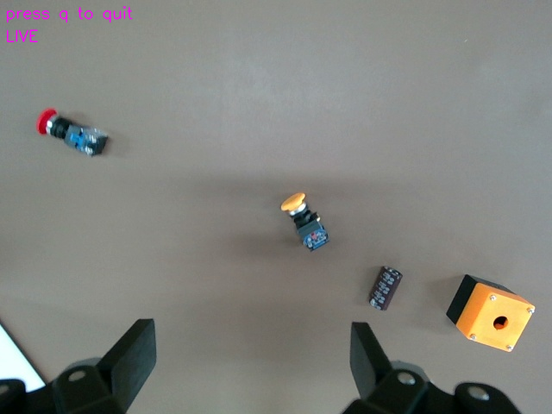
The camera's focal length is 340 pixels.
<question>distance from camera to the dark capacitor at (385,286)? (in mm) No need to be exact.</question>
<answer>About 500 mm.</answer>
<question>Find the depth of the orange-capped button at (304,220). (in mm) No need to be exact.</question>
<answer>About 476 mm.</answer>
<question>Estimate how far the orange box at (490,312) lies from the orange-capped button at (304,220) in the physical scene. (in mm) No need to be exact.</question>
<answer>About 294 mm.</answer>
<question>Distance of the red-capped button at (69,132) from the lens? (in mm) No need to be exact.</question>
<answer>About 438 mm.</answer>
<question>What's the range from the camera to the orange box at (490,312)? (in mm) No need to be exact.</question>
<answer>About 469 mm.</answer>
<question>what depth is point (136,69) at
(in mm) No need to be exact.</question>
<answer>About 454 mm.</answer>
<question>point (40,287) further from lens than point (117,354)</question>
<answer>Yep.</answer>
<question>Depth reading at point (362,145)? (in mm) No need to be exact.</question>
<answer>About 476 mm.</answer>
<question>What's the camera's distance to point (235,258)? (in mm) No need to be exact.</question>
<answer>About 514 mm.</answer>
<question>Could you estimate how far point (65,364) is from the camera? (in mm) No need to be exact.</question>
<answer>About 556 mm.</answer>
